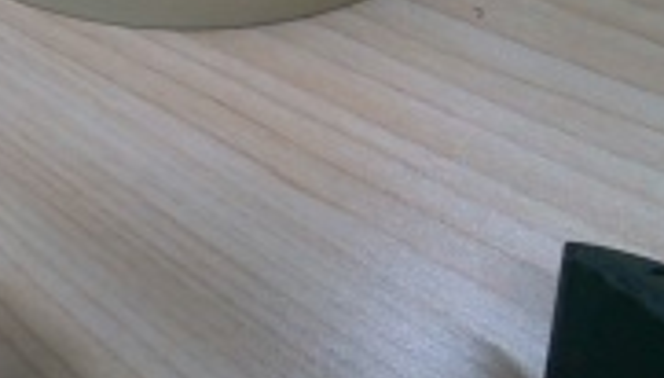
which nearer pixel [552, 60] vs pixel [207, 229] = pixel [207, 229]
farther from viewpoint pixel [302, 115] vs pixel [12, 244] = pixel [302, 115]
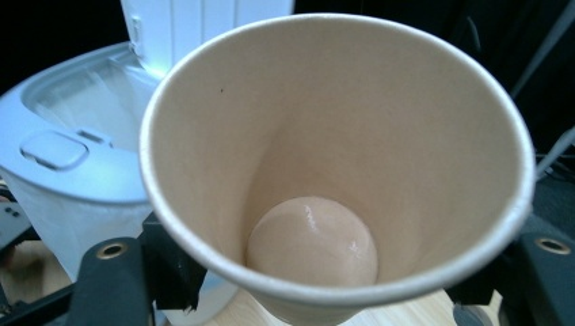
which nearer pixel [484, 45] vs pixel [387, 87] = pixel [387, 87]
farther from viewpoint pixel [430, 304] vs pixel [533, 86] = pixel [533, 86]
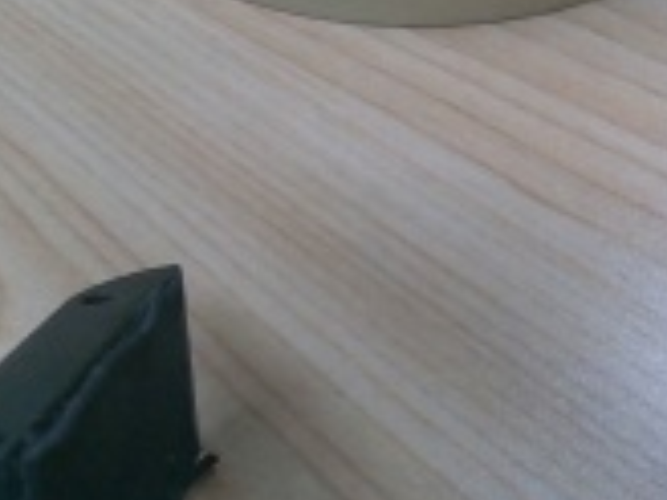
which nearer pixel [502, 473] vs pixel [400, 140] = pixel [502, 473]
